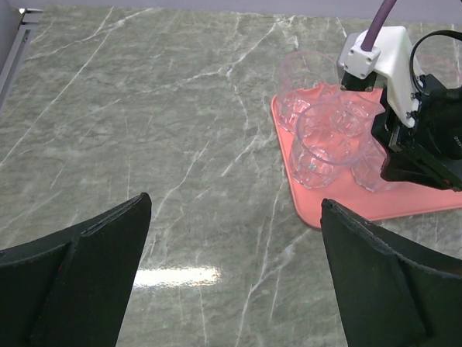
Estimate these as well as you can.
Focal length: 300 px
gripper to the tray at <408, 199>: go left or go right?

right

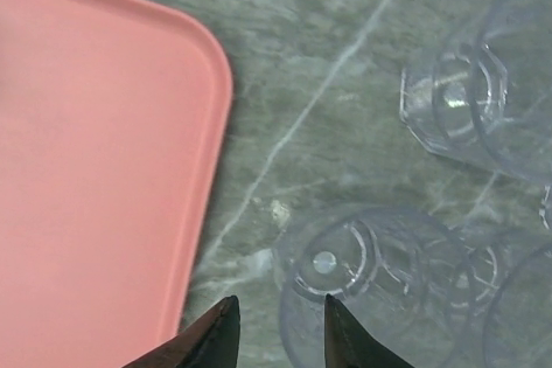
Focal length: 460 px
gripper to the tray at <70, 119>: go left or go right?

left

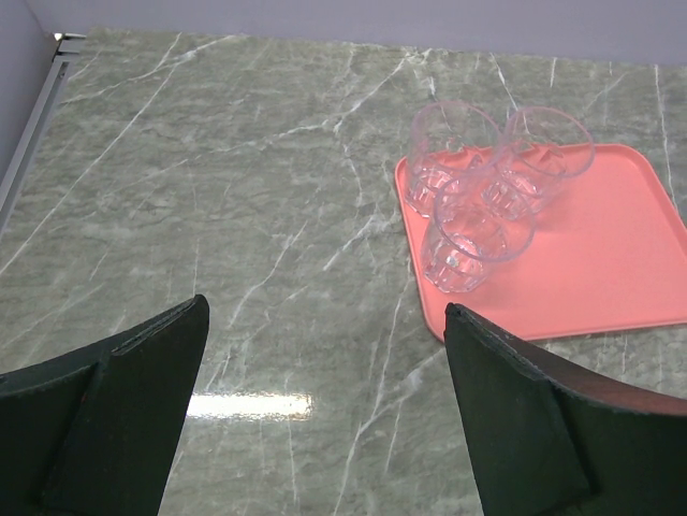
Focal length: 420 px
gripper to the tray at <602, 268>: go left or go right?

right

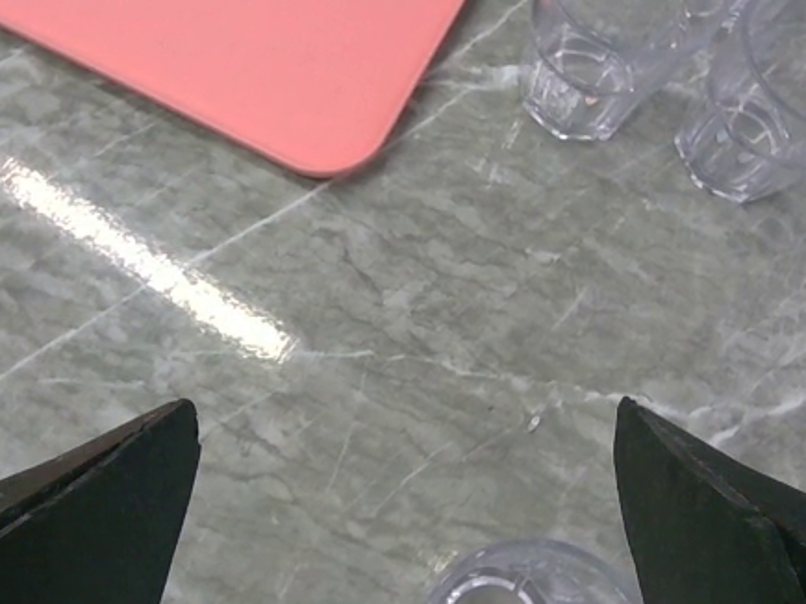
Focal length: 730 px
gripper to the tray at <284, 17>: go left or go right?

left

